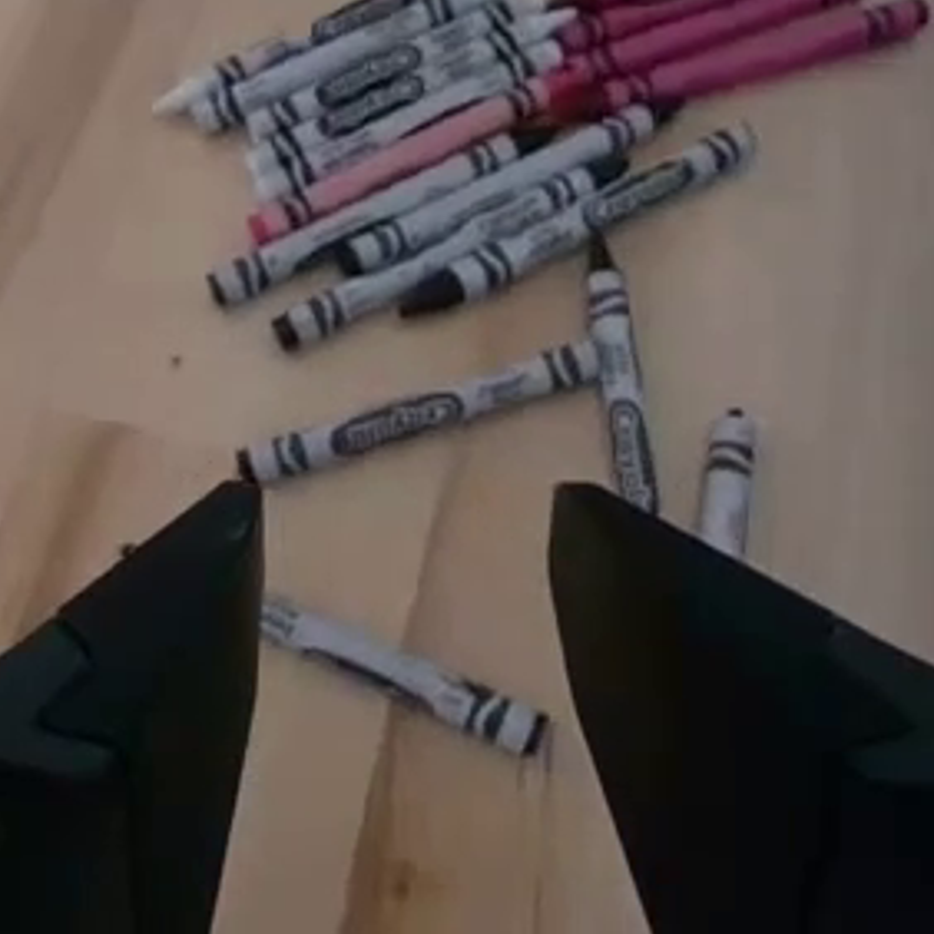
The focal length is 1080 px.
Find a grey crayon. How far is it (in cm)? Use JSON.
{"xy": [306, 452], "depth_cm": 22.5}
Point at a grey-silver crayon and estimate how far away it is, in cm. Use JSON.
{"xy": [505, 259], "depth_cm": 23.9}
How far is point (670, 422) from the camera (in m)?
0.224
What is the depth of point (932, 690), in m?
0.065
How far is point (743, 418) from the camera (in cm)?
22.0
